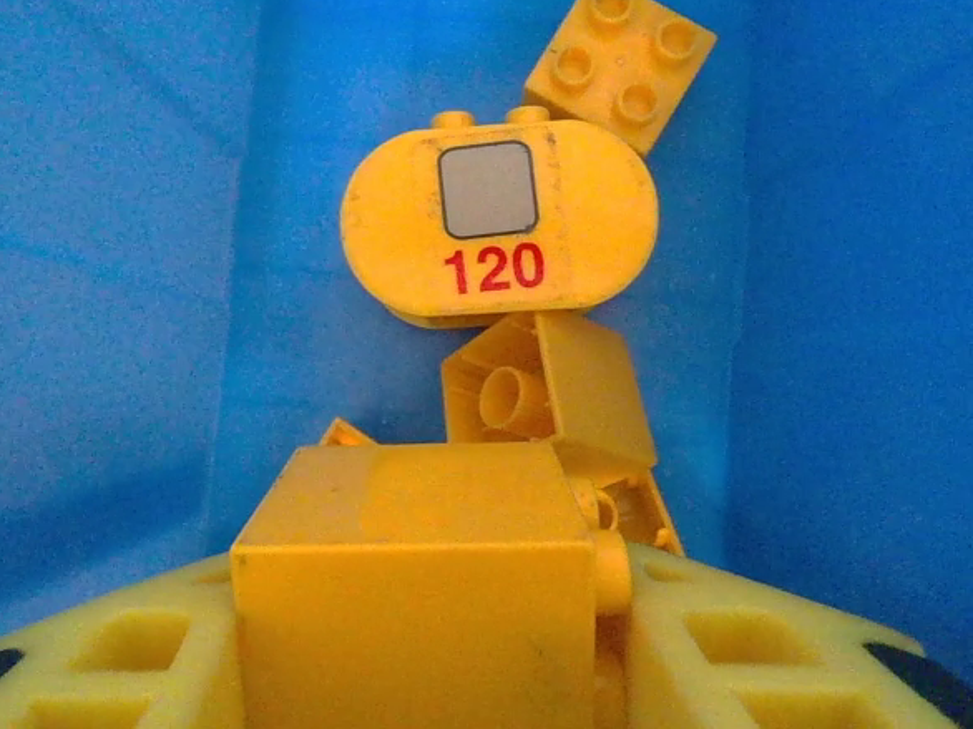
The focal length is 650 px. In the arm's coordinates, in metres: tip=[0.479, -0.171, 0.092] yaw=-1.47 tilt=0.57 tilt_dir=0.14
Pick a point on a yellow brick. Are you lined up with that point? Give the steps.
Yellow brick: at (409, 572)
Going straight down, the gripper lands at: (437, 579)
Gap right in the image ≈ -0.002 m
Gap up in the image ≈ 0.007 m
Image right, in the arm's axes = (cos(yaw), sin(yaw)) = (cos(-1.47), sin(-1.47)) = (0.101, -0.995)
Image up, in the arm's axes = (-sin(yaw), cos(yaw)) = (0.995, 0.101)
Move = gap right * image right + gap up * image up = -0.002 * (0.101, -0.995) + 0.007 * (0.995, 0.101) = (0.007, 0.003) m
Goal = tip + move = (0.479, -0.171) + (0.007, 0.003) = (0.486, -0.168) m
Distance to move = sqrt(0.007^2 + 0.003^2) = 0.008 m
Lined up (within 0.02 m)? 0.008 < 0.02, so yes
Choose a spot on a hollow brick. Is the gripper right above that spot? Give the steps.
Hollow brick: at (550, 389)
Going straight down, the gripper lands at: (437, 579)
Gap right in the image ≈ 0.021 m
Gap up in the image ≈ 0.027 m
Image right, in the arm's axes = (cos(yaw), sin(yaw)) = (cos(-1.47), sin(-1.47)) = (0.101, -0.995)
Image up, in the arm's axes = (-sin(yaw), cos(yaw)) = (0.995, 0.101)
Move = gap right * image right + gap up * image up = 0.021 * (0.101, -0.995) + 0.027 * (0.995, 0.101) = (0.029, -0.018) m
Goal = tip + move = (0.479, -0.171) + (0.029, -0.018) = (0.508, -0.189) m
Distance to move = sqrt(0.029^2 + (-0.018)^2) = 0.034 m
Lined up (within 0.02 m)? 0.034 >= 0.02, so no
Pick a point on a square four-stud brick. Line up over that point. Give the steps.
Square four-stud brick: at (620, 62)
Going straight down, the gripper lands at: (437, 579)
Gap right in the image ≈ 0.040 m
Gap up in the image ≈ 0.099 m
Image right, in the arm's axes = (cos(yaw), sin(yaw)) = (cos(-1.47), sin(-1.47)) = (0.101, -0.995)
Image up, in the arm's axes = (-sin(yaw), cos(yaw)) = (0.995, 0.101)
Move = gap right * image right + gap up * image up = 0.040 * (0.101, -0.995) + 0.099 * (0.995, 0.101) = (0.103, -0.030) m
Goal = tip + move = (0.479, -0.171) + (0.103, -0.030) = (0.582, -0.201) m
Distance to move = sqrt(0.103^2 + (-0.030)^2) = 0.107 m
Lined up before moving (within 0.02 m)? 0.107 >= 0.02, so no
